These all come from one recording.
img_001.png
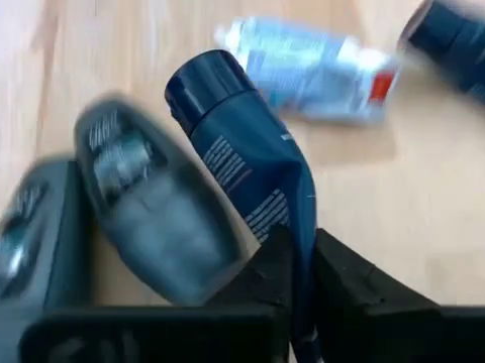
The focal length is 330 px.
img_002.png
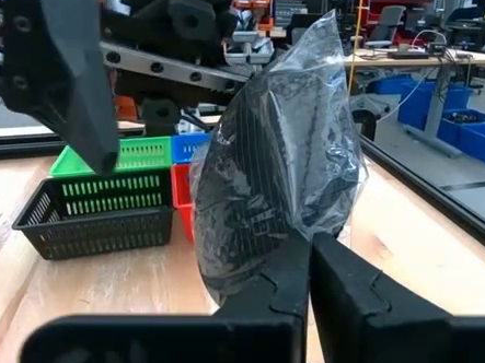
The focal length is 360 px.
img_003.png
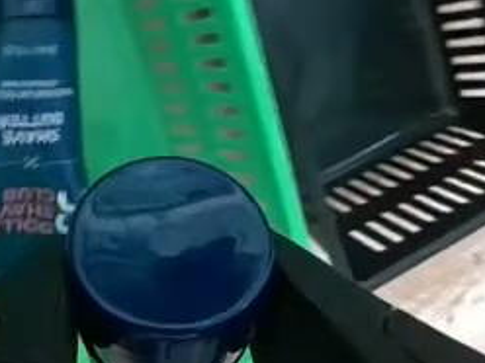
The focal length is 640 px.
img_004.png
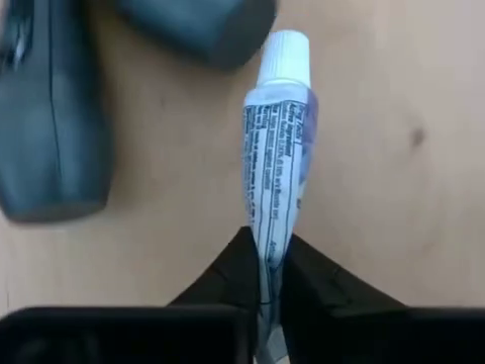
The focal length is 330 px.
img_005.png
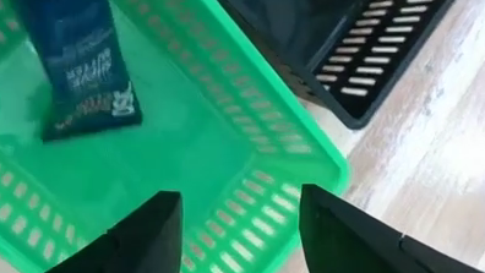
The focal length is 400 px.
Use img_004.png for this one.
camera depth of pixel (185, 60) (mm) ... 140
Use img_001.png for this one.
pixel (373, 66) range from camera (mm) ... 152
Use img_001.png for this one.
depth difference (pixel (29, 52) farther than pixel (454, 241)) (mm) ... 51
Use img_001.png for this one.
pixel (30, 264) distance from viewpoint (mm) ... 116
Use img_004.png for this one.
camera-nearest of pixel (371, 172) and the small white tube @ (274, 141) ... small white tube @ (274, 141)
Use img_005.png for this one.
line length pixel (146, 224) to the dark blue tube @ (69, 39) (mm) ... 91
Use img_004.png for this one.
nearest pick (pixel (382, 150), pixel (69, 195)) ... pixel (69, 195)
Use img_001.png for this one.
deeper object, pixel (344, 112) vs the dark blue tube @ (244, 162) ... pixel (344, 112)
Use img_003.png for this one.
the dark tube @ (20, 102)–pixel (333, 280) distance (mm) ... 114
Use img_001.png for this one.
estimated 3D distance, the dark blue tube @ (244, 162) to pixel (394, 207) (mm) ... 95
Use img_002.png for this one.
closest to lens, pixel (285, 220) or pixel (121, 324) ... pixel (121, 324)
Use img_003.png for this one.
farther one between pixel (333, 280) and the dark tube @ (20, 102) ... dark tube @ (20, 102)
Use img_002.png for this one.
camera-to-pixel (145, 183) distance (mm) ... 463
